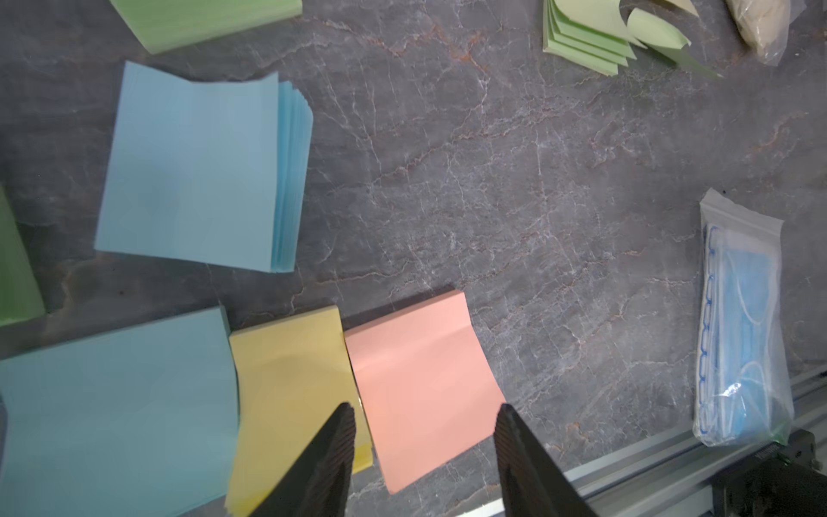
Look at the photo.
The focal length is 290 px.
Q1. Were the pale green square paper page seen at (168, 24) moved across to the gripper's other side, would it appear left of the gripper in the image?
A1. No.

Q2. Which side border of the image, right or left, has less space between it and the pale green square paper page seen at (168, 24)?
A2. Left.

